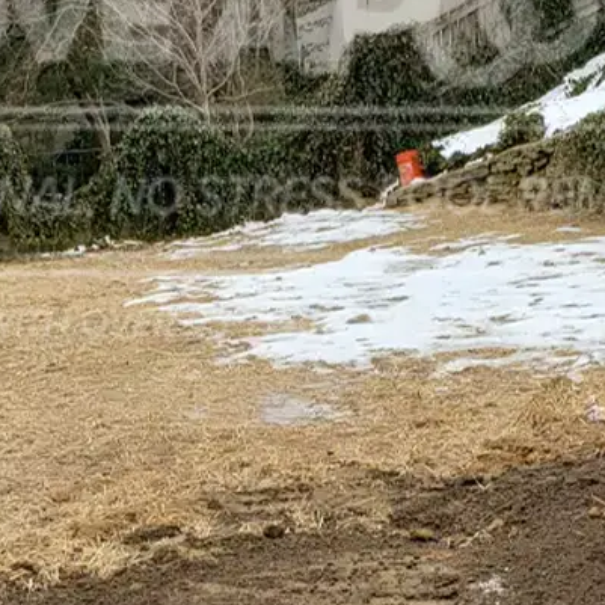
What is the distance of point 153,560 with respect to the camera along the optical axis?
9.66 ft

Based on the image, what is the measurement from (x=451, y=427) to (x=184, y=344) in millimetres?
2179

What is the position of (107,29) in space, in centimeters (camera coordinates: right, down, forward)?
(-251, -351, 1469)

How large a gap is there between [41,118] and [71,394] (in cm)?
1264

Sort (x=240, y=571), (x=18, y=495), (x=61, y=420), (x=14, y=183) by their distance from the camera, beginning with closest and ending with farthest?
(x=240, y=571) < (x=18, y=495) < (x=61, y=420) < (x=14, y=183)

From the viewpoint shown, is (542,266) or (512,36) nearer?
(542,266)

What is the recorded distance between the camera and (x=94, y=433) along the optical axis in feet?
13.9

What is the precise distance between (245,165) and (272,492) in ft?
32.5

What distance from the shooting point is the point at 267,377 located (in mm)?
4968

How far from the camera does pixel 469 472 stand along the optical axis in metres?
3.44

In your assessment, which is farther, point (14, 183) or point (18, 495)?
point (14, 183)

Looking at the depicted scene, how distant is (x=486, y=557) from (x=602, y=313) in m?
3.02

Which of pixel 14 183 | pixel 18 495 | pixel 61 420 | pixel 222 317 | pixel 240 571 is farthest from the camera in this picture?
pixel 14 183

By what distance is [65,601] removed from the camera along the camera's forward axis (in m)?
2.73

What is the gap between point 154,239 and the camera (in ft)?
41.1

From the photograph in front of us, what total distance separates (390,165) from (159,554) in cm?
1081

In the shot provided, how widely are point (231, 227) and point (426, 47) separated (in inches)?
127

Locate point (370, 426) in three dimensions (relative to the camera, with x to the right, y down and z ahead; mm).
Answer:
(231, 411, 4073)

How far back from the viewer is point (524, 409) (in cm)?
402

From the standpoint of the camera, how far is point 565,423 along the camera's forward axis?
12.5ft

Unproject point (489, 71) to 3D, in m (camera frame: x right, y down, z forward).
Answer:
(2.20, -2.71, 13.47)

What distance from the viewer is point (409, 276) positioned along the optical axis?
734 centimetres

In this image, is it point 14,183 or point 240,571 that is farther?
point 14,183
